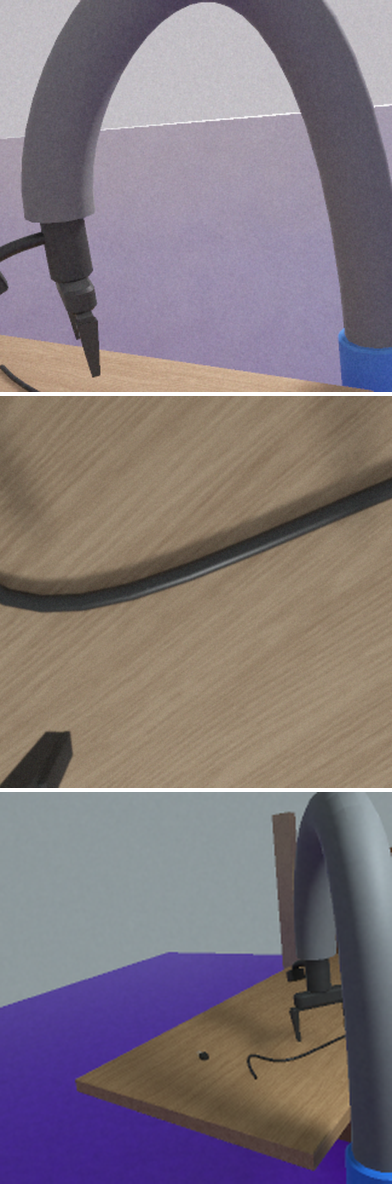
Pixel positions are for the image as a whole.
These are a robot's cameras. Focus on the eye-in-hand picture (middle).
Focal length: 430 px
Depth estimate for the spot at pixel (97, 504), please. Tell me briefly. Around 14.2 centimeters.
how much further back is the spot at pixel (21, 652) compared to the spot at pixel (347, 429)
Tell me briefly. by 2.9 centimeters
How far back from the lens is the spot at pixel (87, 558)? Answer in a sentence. It's roughly 14.9 centimeters from the lens.
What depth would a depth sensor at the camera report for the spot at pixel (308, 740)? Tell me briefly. 17.5 centimeters from the camera.
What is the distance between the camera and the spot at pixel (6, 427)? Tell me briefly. 13.4 centimeters.
